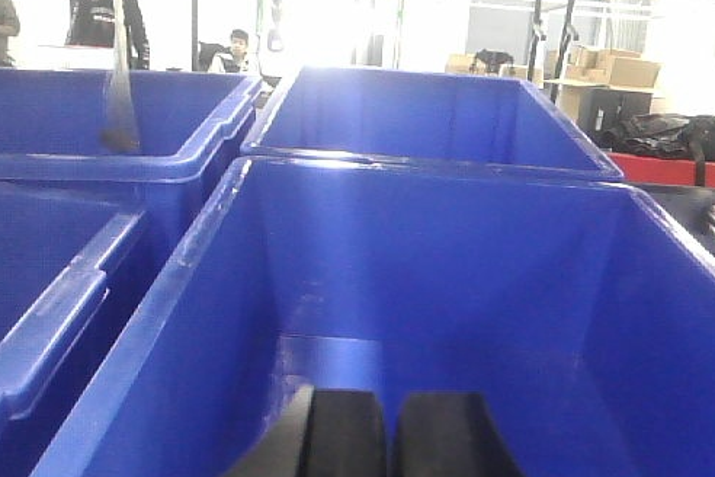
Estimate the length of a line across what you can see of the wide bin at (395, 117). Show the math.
Actual size ≈ 34.6 cm
Opposite edges: (266, 107), (582, 132)
Size in pixels = √((582 − 266)² + (132 − 107)²) = 317 px
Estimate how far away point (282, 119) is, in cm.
81.5
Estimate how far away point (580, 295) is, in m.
0.65
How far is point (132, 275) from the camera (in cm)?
47.1
